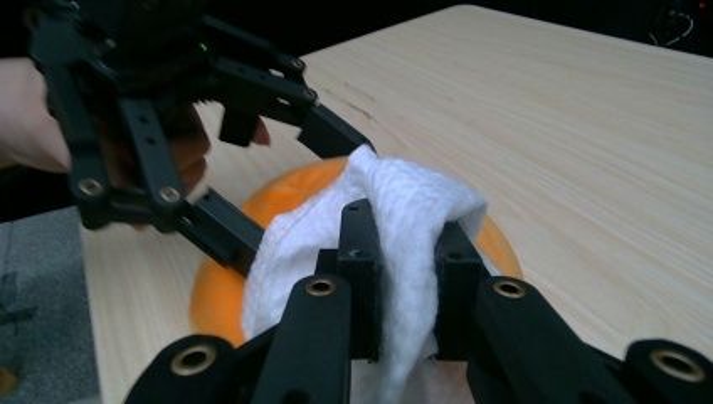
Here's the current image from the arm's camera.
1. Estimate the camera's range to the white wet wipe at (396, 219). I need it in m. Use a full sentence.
From the lens, the white wet wipe at (396, 219) is about 0.087 metres away.
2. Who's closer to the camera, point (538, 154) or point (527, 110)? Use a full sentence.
Comparing point (538, 154) with point (527, 110), the nearer to the camera is point (538, 154).
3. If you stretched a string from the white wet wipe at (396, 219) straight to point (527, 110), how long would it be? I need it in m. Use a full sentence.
The estimated distance from point (527, 110) to the white wet wipe at (396, 219) is 0.313 metres.
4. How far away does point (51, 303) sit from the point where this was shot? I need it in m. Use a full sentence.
The image puts point (51, 303) at a depth of 1.053 metres.
